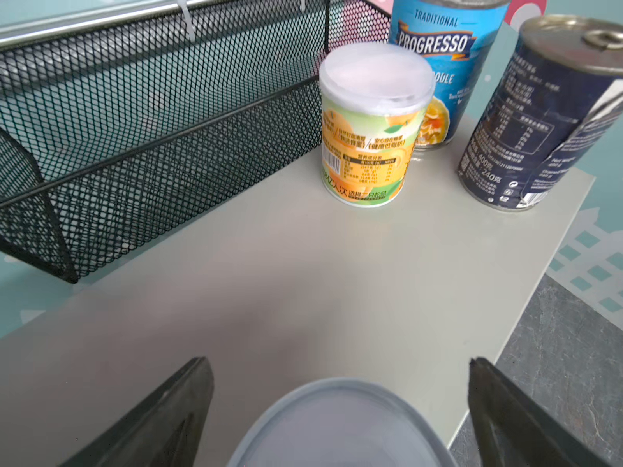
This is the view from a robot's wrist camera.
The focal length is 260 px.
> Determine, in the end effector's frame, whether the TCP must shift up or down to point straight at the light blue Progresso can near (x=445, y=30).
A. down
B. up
B
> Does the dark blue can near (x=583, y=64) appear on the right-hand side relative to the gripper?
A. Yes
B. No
A
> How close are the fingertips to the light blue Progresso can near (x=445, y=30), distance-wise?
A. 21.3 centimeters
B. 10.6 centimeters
A
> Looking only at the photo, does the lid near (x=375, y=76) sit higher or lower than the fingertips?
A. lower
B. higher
B
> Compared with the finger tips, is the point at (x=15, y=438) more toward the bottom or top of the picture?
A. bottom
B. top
A
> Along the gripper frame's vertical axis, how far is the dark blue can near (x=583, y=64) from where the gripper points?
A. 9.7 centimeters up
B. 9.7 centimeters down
A
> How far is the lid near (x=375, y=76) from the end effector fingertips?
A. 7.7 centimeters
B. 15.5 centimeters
B
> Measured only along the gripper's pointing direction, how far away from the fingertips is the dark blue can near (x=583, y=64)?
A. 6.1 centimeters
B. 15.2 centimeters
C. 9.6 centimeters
C
